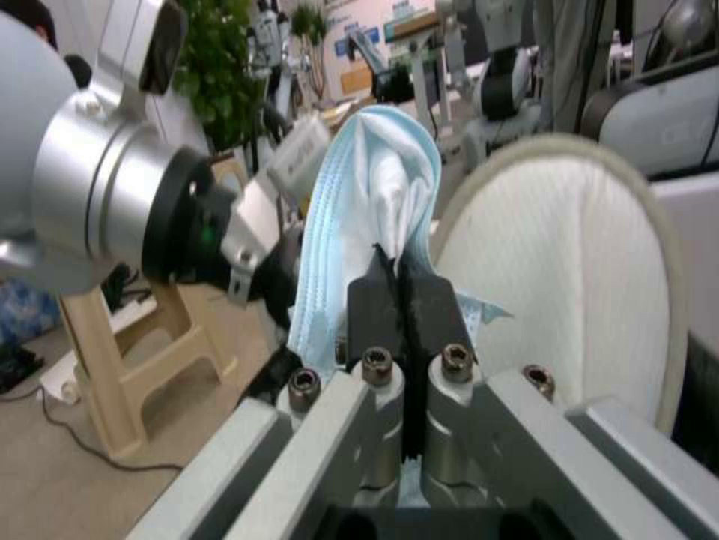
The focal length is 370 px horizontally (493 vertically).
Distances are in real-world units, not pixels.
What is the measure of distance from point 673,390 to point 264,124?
2.840 meters

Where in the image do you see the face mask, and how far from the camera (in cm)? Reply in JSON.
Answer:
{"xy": [374, 181], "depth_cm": 13.1}

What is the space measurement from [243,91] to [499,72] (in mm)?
1906

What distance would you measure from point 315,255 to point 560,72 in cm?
153.0

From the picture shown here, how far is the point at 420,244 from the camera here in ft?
0.432

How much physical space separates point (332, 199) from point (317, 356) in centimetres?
4.4

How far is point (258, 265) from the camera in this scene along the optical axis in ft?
0.796

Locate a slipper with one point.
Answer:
(569,285)

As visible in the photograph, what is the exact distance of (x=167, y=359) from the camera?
40.82 inches

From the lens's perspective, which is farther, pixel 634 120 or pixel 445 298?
pixel 634 120

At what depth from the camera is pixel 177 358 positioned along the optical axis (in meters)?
1.055

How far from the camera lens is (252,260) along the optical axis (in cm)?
24.1

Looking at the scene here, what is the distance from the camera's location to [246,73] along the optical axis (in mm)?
2760

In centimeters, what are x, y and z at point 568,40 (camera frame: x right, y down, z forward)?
(74.7, -62.0, 131.4)

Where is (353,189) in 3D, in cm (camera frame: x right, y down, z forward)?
(-0.3, -2.2, 13.6)

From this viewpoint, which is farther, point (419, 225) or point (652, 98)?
point (652, 98)

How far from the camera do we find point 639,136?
0.719 metres

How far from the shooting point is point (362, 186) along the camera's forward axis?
0.133 metres

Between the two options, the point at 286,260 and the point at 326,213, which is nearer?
the point at 326,213
